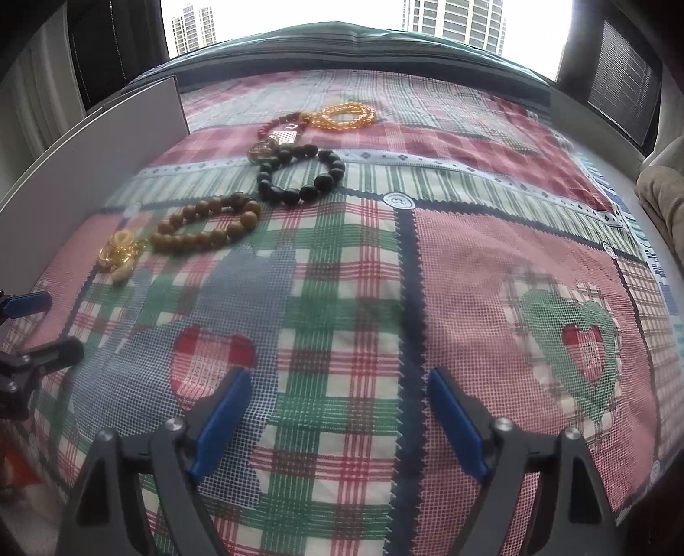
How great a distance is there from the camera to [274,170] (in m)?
0.21

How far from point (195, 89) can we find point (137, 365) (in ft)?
2.34

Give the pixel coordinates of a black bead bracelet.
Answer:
[301, 172]

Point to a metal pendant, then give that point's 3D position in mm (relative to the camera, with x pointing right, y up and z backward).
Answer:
(273,146), at (-63, 124, -224)

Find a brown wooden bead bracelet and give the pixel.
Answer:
(204, 226)

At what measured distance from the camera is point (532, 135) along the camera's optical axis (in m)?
0.34

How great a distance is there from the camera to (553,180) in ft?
0.79

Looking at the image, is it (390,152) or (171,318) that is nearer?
(171,318)

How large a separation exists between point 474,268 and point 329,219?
0.10 m

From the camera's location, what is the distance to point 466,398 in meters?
0.08

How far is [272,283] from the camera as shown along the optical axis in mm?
140

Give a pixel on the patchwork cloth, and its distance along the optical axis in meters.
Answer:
(494, 278), 0.142 meters

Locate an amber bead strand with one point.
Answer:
(345, 116)

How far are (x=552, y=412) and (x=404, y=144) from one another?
0.26 metres

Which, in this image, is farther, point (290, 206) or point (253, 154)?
point (253, 154)

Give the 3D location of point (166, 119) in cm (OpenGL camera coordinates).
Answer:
(-22.0, 20.7, -24.0)

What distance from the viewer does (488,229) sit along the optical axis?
6.64 inches

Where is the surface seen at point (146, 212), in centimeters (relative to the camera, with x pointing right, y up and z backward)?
(-17.7, 6.3, -19.0)

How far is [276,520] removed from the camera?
7.1cm

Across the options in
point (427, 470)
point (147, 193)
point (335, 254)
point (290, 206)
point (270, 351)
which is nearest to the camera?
point (427, 470)

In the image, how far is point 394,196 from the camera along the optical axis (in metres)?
0.19

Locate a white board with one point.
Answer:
(104, 140)

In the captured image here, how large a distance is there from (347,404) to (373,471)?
0.03 metres
